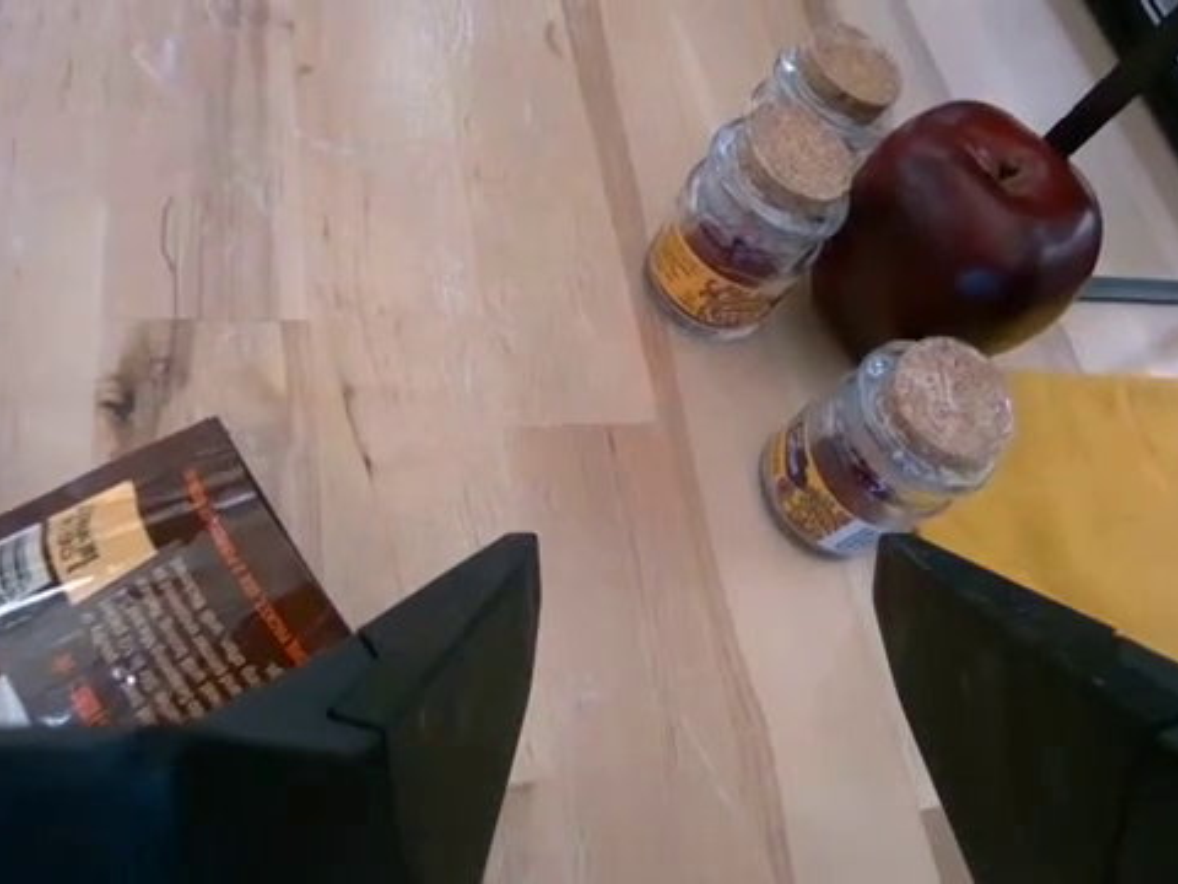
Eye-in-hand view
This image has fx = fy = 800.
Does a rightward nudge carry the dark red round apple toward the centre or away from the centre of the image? Away from the centre
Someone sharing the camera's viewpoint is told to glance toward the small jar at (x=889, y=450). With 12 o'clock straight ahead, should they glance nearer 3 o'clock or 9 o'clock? 3 o'clock
